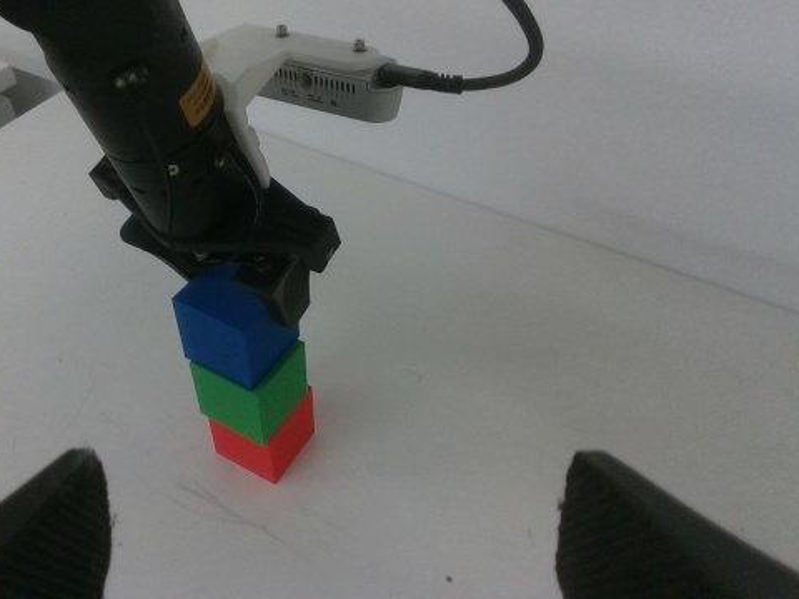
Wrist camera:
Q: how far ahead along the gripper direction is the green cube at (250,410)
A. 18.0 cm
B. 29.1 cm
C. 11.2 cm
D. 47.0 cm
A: B
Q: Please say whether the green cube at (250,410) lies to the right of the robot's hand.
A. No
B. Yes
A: A
